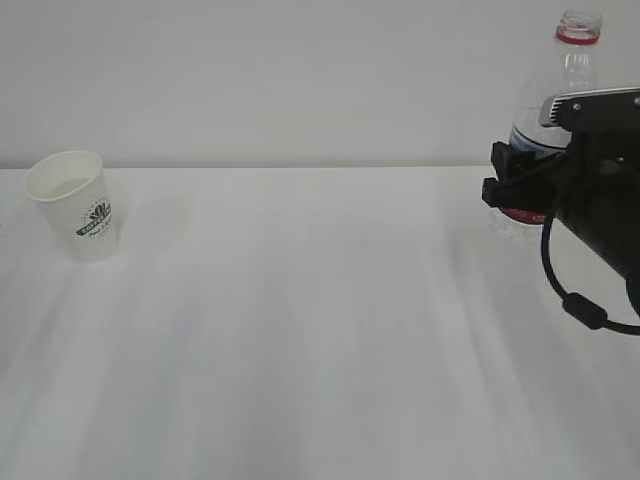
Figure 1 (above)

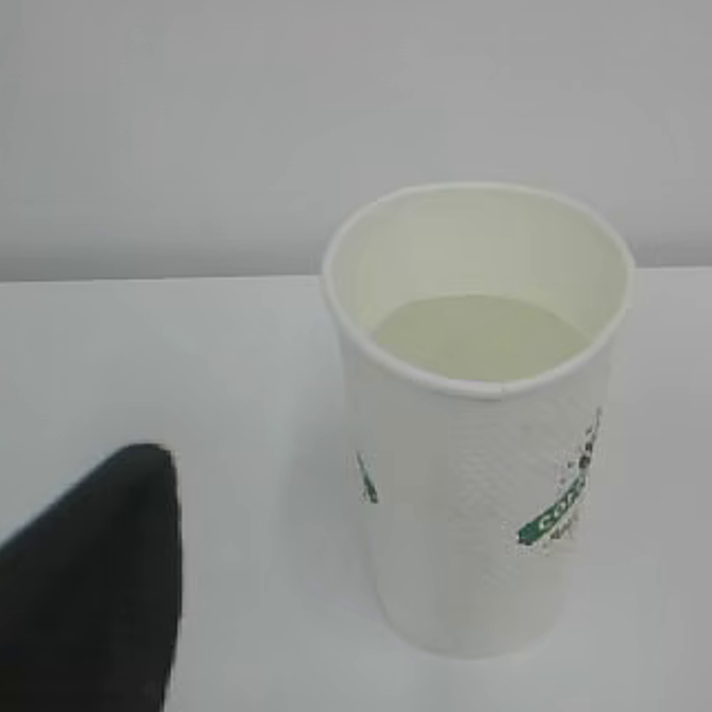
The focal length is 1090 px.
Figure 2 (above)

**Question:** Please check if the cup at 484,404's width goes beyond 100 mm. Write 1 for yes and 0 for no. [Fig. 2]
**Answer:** 0

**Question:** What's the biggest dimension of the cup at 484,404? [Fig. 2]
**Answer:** 131 mm

